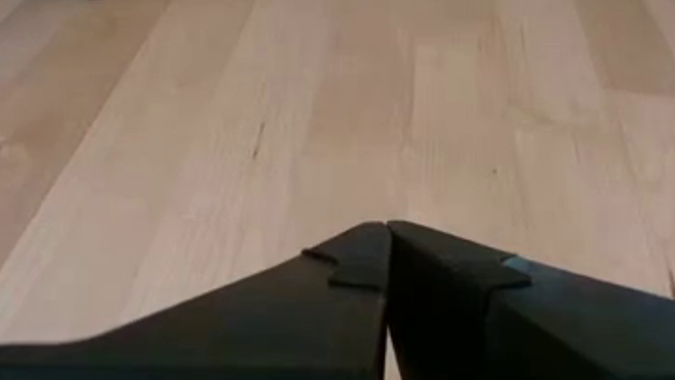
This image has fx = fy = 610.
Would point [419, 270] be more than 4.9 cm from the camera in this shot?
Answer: yes
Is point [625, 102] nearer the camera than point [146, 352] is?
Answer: no
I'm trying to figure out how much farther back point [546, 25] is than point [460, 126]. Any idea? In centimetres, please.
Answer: 7.1 cm
